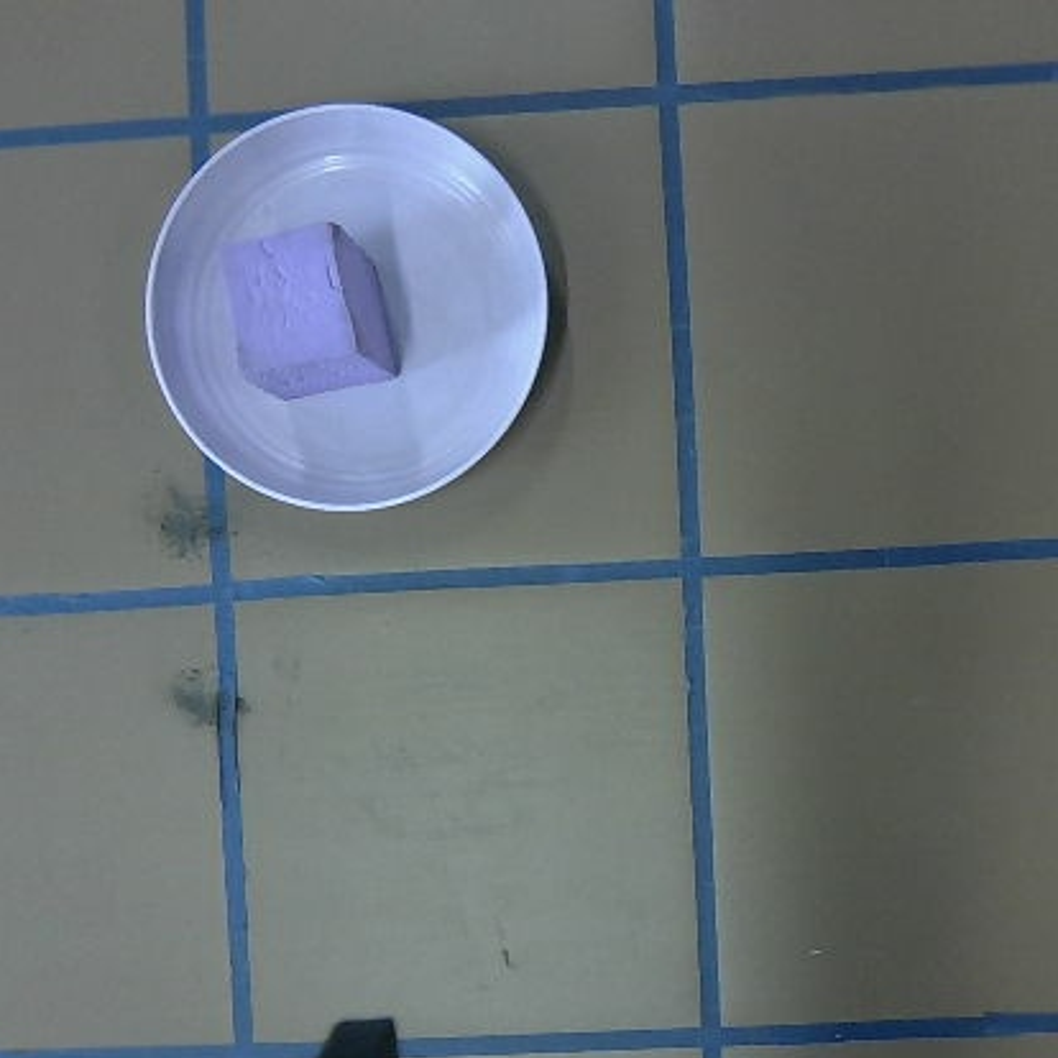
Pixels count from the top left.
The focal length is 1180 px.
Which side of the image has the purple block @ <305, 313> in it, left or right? left
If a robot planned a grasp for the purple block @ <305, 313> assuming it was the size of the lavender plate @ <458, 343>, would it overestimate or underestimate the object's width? overestimate
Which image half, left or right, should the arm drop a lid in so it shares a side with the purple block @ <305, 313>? left
